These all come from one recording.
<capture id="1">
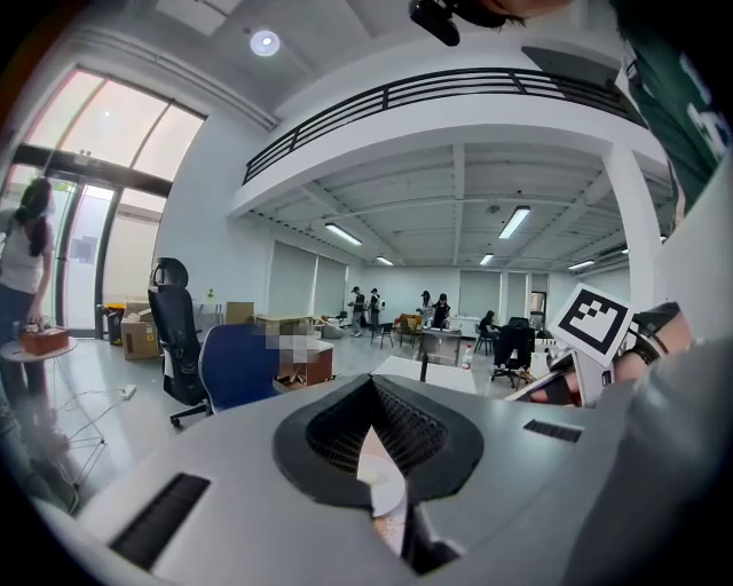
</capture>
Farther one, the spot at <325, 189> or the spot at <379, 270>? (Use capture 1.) The spot at <379, 270>.
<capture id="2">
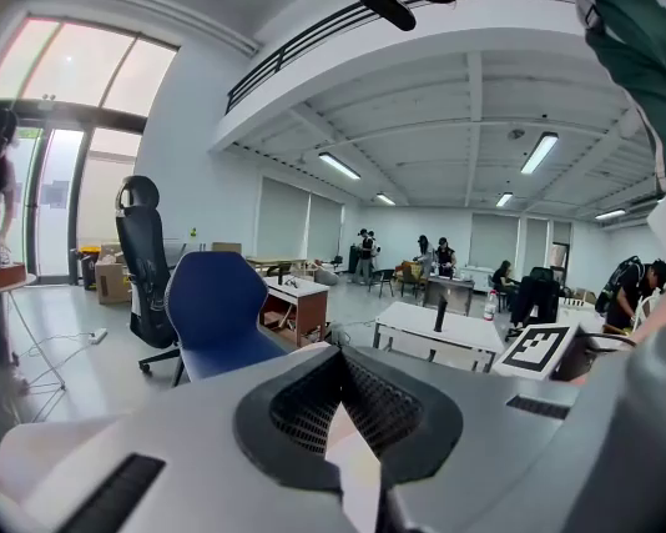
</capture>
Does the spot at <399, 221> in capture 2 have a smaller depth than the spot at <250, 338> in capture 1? No.
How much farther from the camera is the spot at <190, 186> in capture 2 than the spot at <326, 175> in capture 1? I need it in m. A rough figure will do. 0.5 m.
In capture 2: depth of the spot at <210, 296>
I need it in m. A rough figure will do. 0.7 m.
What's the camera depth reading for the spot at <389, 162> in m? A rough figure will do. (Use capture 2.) 3.3 m.
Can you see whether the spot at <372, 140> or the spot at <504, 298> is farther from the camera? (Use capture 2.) The spot at <504, 298>.
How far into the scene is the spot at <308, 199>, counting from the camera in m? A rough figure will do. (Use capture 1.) 2.6 m.
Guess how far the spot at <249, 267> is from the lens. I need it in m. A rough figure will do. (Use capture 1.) 3.1 m.
